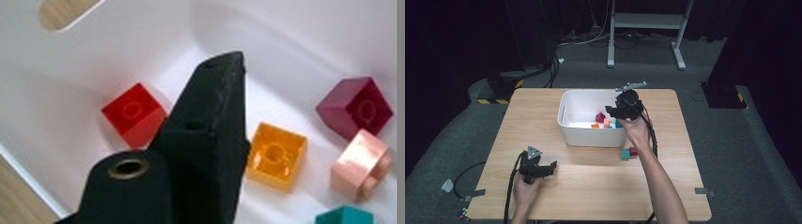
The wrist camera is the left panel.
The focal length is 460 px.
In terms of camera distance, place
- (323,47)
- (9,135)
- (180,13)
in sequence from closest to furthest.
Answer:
(9,135), (323,47), (180,13)

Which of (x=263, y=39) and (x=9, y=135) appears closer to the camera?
(x=9, y=135)

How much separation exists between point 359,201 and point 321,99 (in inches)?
3.10

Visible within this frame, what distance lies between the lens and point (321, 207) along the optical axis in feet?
0.917

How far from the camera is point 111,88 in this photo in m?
0.332

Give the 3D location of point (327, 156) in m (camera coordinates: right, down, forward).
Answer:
(0.083, 0.029, 0.293)

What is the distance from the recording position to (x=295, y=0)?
30.0cm

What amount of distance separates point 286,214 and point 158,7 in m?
0.160

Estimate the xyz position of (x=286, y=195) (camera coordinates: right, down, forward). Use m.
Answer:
(0.056, 0.052, 0.289)

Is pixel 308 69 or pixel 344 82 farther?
pixel 308 69

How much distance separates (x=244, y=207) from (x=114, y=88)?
4.76 inches

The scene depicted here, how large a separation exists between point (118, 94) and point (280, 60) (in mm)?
116

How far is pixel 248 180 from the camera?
299 mm

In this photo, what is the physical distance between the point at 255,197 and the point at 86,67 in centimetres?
13.3

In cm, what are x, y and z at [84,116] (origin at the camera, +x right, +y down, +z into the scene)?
(-7.1, 0.2, 32.0)

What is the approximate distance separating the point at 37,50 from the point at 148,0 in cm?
7.5

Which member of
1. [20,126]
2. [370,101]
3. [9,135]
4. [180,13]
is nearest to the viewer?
[9,135]

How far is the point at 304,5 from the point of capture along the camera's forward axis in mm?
297

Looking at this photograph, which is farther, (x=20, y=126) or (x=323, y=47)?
(x=323, y=47)

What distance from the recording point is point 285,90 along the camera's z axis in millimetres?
322

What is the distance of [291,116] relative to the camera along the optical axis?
1.025 ft

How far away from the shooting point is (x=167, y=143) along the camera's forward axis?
7.3cm

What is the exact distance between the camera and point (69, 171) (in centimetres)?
27.4
